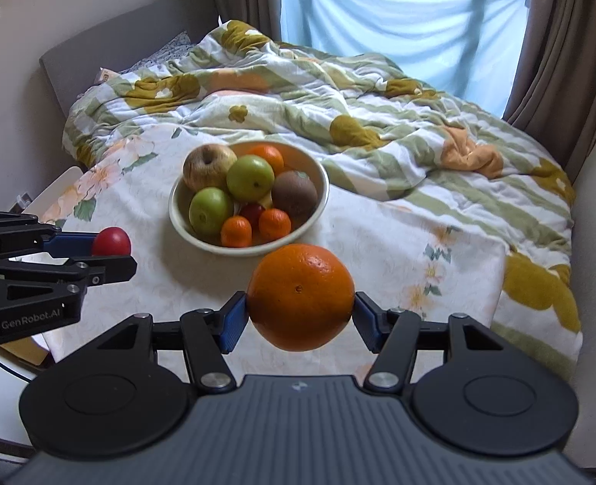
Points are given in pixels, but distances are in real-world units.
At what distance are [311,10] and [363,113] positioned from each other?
3.068ft

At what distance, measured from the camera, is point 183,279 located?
294mm

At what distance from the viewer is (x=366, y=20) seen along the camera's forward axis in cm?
107.9

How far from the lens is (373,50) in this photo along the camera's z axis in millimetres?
1180

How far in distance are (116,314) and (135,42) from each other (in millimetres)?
1431

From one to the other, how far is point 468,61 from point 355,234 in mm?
1256

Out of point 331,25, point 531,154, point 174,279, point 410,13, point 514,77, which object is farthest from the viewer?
point 331,25

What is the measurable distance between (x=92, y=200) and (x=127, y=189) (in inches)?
2.79

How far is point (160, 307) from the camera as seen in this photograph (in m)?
0.273

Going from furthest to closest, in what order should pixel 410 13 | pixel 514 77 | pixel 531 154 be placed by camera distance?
1. pixel 410 13
2. pixel 514 77
3. pixel 531 154

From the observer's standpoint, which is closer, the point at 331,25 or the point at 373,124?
the point at 373,124

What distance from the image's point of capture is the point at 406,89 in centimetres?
90.5

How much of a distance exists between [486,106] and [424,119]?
2.062 feet

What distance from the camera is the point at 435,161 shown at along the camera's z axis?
0.656 metres

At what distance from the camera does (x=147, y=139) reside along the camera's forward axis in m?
0.465

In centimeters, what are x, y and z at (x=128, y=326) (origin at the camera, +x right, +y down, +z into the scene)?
(-5.5, 2.8, 7.8)

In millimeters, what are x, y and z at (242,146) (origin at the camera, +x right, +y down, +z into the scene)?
(-78, -135, 383)

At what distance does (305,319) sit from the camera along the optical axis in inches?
4.57

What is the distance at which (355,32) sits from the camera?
116.2cm

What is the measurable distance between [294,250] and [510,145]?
3.274 ft

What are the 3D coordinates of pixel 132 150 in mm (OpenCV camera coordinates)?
(-307, -167, 446)

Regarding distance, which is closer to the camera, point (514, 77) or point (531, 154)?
point (531, 154)

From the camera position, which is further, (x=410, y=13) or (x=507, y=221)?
(x=410, y=13)
